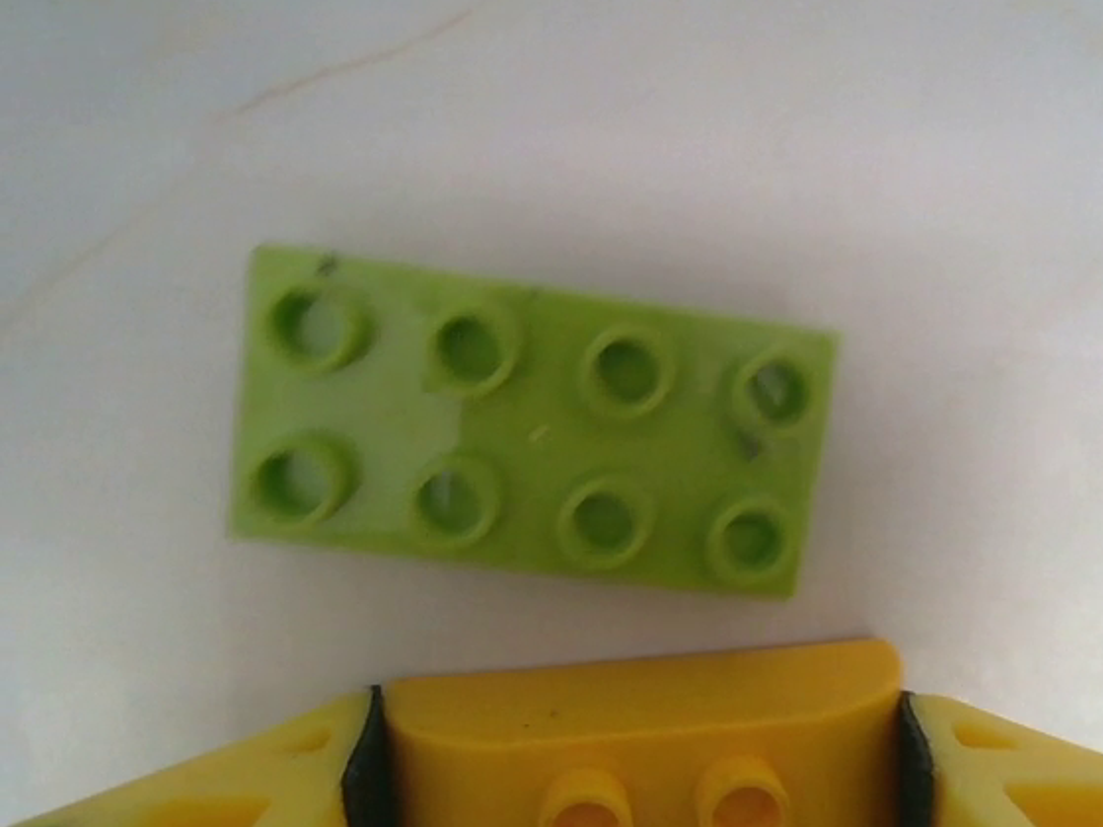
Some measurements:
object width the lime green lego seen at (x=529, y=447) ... 0.03 m
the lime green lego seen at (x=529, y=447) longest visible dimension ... 0.06 m
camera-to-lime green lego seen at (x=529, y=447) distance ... 0.08 m
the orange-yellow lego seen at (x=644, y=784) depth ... 0.08 m
